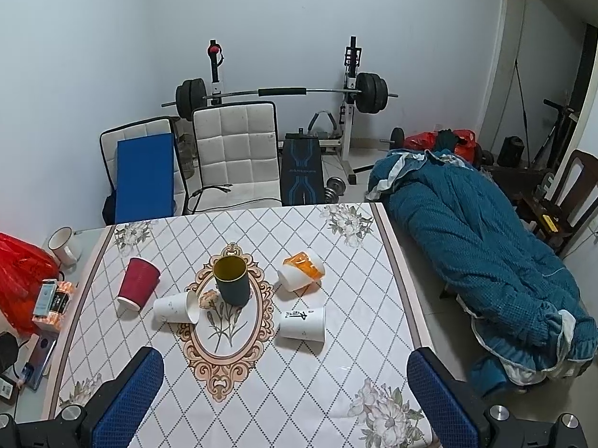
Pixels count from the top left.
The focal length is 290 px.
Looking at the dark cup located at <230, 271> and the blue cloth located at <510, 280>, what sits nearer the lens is the dark cup.
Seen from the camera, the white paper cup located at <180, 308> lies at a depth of 60.0 cm.
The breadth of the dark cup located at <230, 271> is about 6.7 cm.
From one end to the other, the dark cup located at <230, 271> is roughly 11.6 cm.
